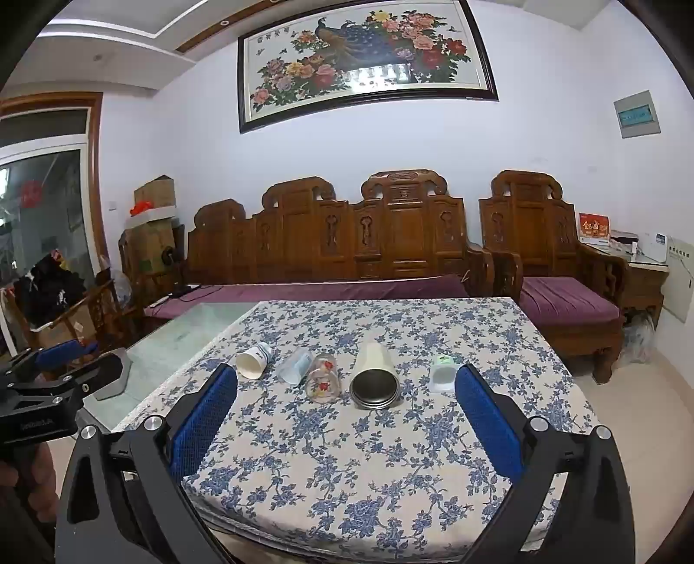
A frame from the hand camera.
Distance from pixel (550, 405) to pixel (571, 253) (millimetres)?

around 1411 mm

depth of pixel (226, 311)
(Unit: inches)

around 40.9 in

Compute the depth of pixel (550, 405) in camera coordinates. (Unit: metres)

around 0.360 m

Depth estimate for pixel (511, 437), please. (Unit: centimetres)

around 6.1 cm

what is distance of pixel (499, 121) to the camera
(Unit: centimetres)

around 121.4 cm

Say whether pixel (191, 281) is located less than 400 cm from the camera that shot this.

yes

